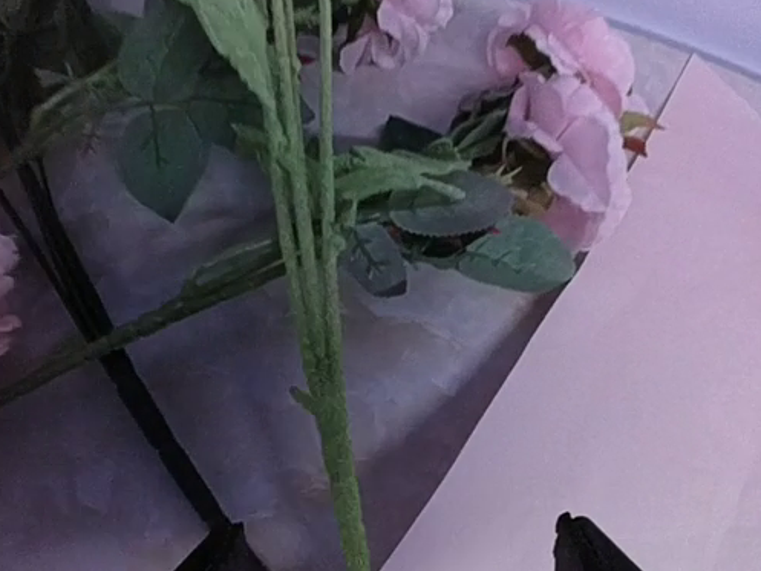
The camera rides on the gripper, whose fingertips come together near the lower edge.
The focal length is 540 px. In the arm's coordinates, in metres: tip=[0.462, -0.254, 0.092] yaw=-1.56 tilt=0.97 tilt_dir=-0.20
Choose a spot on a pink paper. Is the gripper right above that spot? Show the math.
Pink paper: pixel (689, 403)
Spot straight below the gripper: (338, 546)
Gap right in the image ≈ 0.166 m
Gap up in the image ≈ 0.052 m
Image right, in the arm's axes = (cos(yaw), sin(yaw)) = (cos(-1.56), sin(-1.56)) = (0.011, -1.000)
Image up, in the arm's axes = (-sin(yaw), cos(yaw)) = (1.000, 0.011)
Move = gap right · image right + gap up · image up = 0.166 · (0.011, -1.000) + 0.052 · (1.000, 0.011) = (0.054, -0.165) m
Target = tip + move = (0.462, -0.254) + (0.054, -0.165) = (0.516, -0.419) m
Length of the move = √(0.054² + (-0.165)²) = 0.174 m
Lined up (within 0.02 m)? 0.174 ≥ 0.02, so no
